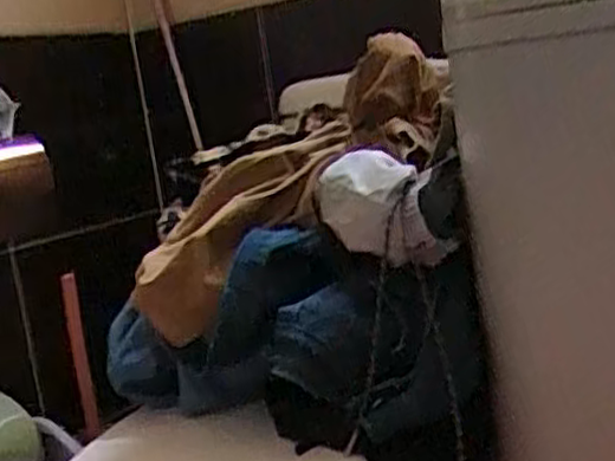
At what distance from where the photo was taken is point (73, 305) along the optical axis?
1296 mm

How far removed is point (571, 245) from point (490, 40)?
17.3 centimetres

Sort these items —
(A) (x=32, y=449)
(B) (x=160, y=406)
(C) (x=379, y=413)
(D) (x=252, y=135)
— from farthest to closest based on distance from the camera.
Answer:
(A) (x=32, y=449) > (D) (x=252, y=135) > (B) (x=160, y=406) > (C) (x=379, y=413)

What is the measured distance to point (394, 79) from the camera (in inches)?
31.20

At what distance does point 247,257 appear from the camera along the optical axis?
674mm

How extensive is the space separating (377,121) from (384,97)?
0.030 meters

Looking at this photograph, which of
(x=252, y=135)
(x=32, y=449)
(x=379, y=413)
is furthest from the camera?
(x=32, y=449)

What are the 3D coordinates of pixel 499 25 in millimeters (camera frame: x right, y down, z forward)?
(137, -147, 588)

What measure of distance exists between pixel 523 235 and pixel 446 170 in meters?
0.092

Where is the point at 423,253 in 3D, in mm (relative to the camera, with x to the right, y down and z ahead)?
(98, 19, 694)

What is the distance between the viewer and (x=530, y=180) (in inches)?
25.46

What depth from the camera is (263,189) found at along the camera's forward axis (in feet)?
2.339

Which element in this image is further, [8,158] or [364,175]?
[8,158]

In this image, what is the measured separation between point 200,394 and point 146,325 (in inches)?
3.13

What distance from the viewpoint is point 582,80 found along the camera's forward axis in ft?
1.878

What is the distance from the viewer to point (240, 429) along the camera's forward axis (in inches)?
28.35

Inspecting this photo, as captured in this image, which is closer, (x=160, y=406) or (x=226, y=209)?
(x=226, y=209)

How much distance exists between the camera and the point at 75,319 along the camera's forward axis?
1327 mm

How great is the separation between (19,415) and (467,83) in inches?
29.47

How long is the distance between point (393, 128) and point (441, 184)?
8.3 centimetres

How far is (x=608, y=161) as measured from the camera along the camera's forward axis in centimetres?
60.3

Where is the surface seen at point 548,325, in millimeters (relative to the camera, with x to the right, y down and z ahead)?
(191, 76, 654)

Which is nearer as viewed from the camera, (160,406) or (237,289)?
(237,289)
